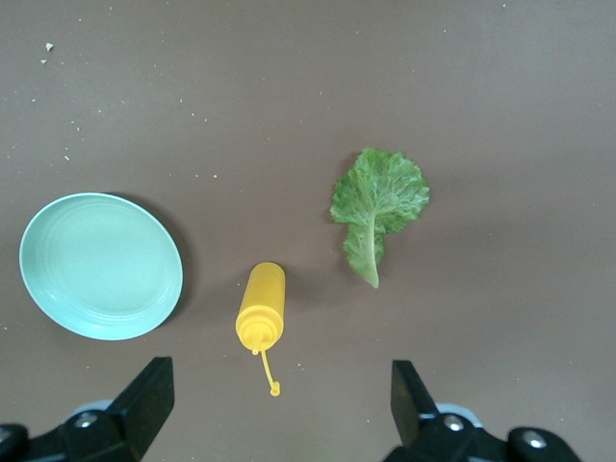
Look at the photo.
Q: gripper too close to the lettuce leaf. which way should it move sideways, left or right?
A: left
Q: Imagine someone sliding the mint-green plate seen at (99, 266) over to the mustard bottle. Right or left, in the image?
A: right
Q: Which way in the image, up or down, should the robot move the lettuce leaf to put it at the mustard bottle?
A: down
